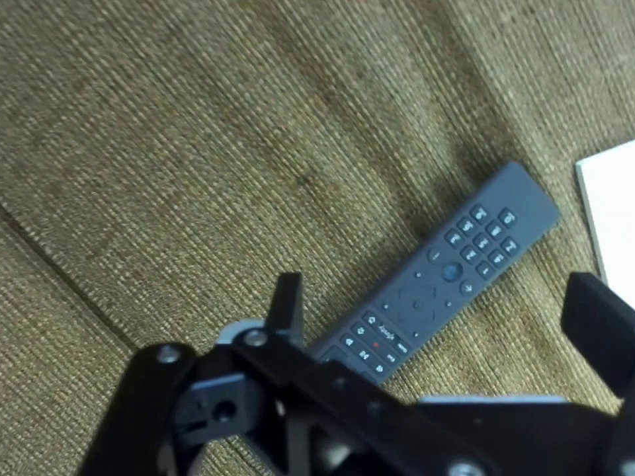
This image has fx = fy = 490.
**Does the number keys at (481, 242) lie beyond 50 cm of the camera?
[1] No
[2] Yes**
1

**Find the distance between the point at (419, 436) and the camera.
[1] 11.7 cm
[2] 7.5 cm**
2

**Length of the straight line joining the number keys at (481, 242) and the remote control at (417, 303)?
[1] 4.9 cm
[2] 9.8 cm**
1

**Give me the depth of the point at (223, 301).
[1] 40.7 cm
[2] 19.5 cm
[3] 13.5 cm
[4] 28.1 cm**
4

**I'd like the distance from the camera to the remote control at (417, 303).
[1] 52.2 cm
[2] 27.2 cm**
2

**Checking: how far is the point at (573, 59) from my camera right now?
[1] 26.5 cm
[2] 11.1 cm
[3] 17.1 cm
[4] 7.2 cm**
1

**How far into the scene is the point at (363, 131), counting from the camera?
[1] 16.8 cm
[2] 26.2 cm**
2

